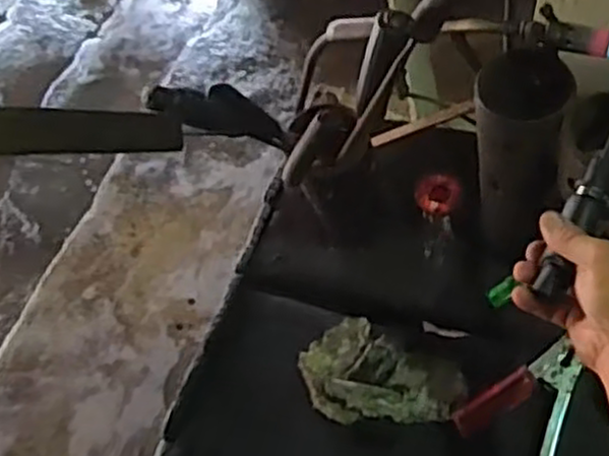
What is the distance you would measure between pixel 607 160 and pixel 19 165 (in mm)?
2450

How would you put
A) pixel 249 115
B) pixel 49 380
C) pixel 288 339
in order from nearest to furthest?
pixel 249 115
pixel 288 339
pixel 49 380

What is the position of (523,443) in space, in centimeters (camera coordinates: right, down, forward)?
(20.5, 20.5, 70.5)

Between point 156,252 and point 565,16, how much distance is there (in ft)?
4.610

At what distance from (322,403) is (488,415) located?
6.64 inches

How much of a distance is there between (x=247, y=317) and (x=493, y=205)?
0.290 metres

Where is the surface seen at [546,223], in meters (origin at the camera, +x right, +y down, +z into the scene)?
(0.176, -0.003, 0.541)

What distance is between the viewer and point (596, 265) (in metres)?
0.486

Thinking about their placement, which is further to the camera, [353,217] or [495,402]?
[353,217]

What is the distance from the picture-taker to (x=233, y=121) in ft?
2.058

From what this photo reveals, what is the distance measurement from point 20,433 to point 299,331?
1.293 metres

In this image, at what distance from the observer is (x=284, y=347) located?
2.714 feet

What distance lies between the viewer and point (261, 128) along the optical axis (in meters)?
0.663

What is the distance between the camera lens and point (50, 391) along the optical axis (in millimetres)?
1942

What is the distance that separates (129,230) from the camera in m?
2.154

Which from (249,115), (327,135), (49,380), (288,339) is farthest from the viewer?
(49,380)

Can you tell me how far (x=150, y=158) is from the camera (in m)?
2.265

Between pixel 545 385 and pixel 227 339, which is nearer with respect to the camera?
pixel 545 385

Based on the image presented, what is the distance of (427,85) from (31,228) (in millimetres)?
1979

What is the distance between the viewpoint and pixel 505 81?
679 millimetres

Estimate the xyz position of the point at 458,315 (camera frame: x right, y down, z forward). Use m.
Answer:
(0.162, 0.093, 0.804)

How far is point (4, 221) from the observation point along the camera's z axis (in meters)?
2.643
